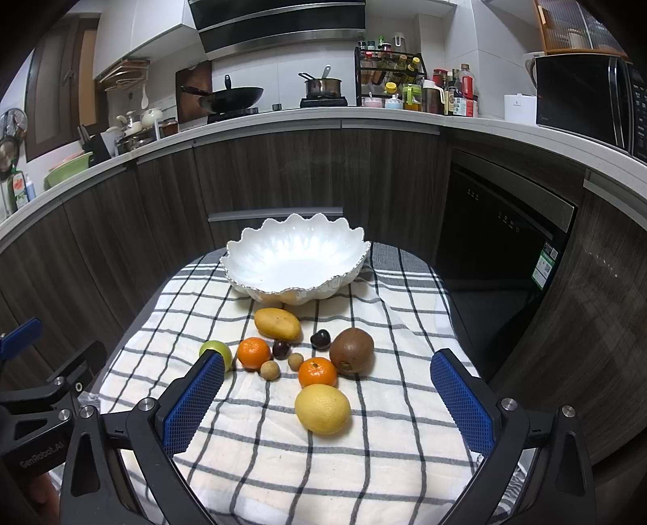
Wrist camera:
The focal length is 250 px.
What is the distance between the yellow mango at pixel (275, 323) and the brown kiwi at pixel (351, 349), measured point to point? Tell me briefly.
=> Roughly 12.3 centimeters.
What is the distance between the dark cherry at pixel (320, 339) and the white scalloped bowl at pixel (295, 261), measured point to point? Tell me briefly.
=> Roughly 23.4 centimeters.
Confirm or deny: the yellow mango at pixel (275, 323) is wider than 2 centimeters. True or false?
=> True.
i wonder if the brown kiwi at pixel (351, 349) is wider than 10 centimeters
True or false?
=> False.
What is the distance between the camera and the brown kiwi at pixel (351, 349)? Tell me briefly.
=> Maybe 29.2 centimeters.
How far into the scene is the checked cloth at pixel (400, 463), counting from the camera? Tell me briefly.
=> Roughly 20.5 centimeters.
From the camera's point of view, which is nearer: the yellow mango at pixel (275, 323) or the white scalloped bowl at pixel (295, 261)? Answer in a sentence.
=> It's the yellow mango.
